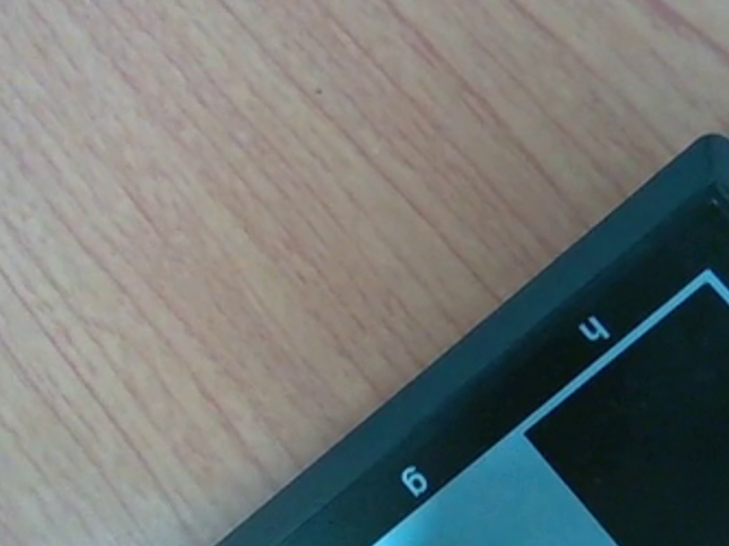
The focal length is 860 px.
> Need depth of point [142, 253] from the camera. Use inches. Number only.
5.8
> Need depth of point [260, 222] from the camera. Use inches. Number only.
5.6
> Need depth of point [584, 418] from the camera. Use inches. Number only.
4.4
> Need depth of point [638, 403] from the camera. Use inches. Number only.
4.4
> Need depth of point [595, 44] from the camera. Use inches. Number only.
5.4
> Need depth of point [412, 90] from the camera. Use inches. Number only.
5.6
